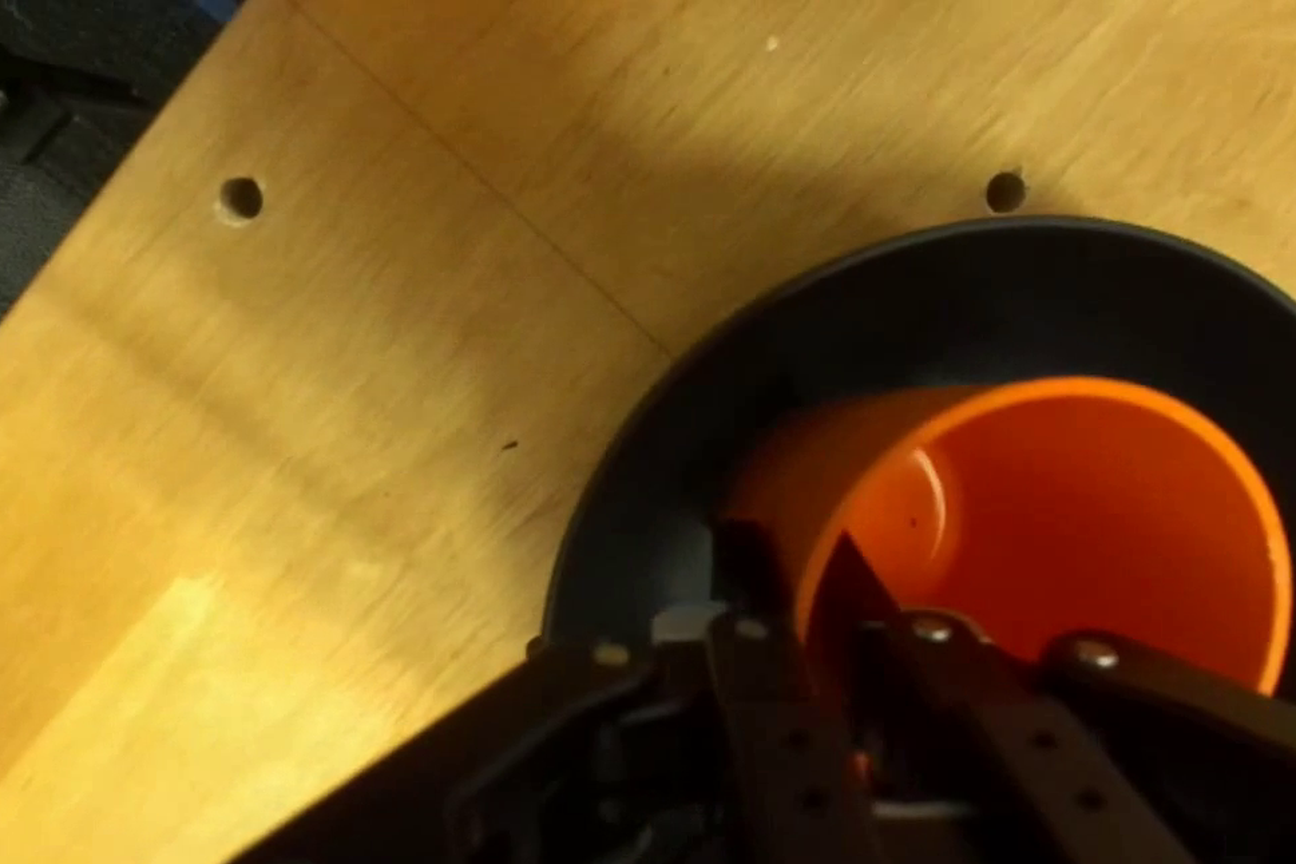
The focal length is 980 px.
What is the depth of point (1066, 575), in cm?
19.8
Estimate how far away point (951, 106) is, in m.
0.221
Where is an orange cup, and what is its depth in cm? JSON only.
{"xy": [1074, 523], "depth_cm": 19.5}
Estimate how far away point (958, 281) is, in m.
0.185
